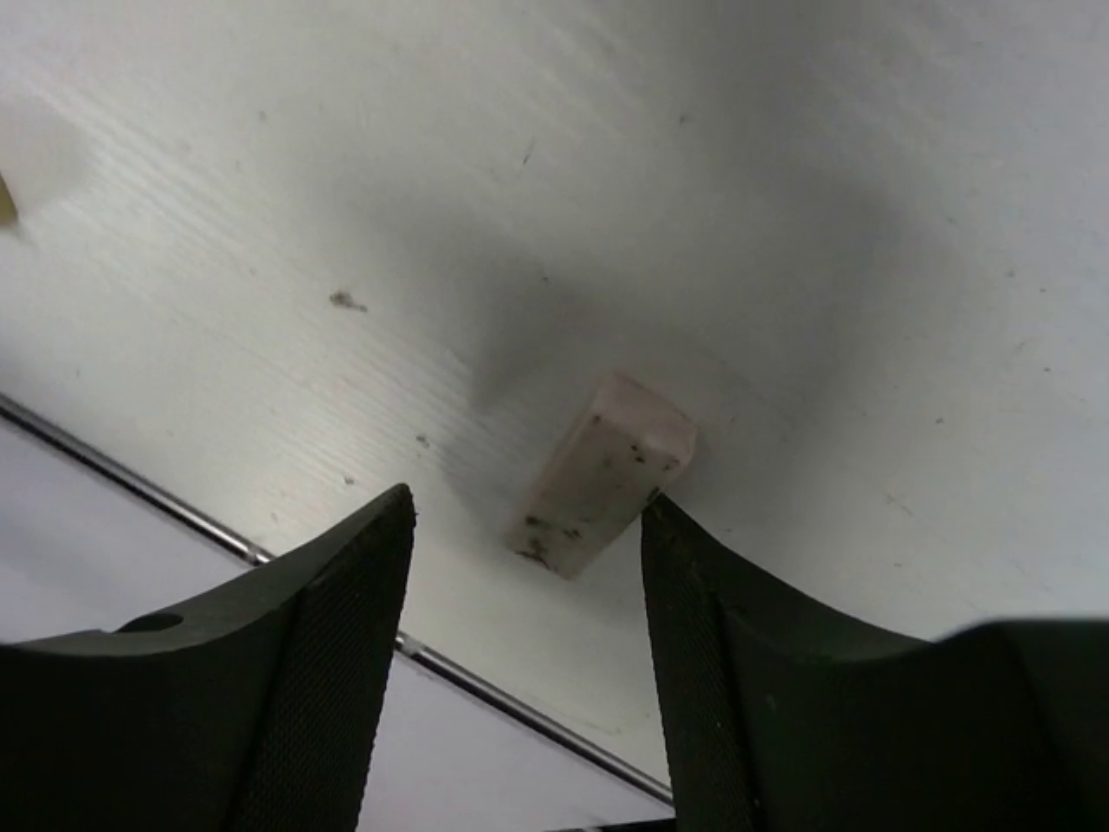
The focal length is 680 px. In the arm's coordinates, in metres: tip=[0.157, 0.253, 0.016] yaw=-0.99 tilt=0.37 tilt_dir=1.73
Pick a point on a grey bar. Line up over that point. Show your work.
Grey bar: pixel (602, 474)
Going straight down, the gripper lands at: (526, 501)
Gap right in the picture: about 0.017 m
Gap up in the picture: about 0.014 m
Picture right, in the arm's axes = (cos(yaw), sin(yaw)) = (cos(-0.99), sin(-0.99)) = (0.549, -0.836)
Picture up, in the arm's axes = (-sin(yaw), cos(yaw)) = (0.836, 0.549)
Move = gap right * picture right + gap up * picture up = 0.017 * (0.549, -0.836) + 0.014 * (0.836, 0.549) = (0.021, -0.007) m
Goal = tip + move = (0.157, 0.253) + (0.021, -0.007) = (0.178, 0.246) m
Distance to move = sqrt(0.021^2 + (-0.007)^2) = 0.022 m
Already lined up (within 0.02 m)? 0.022 >= 0.02, so no
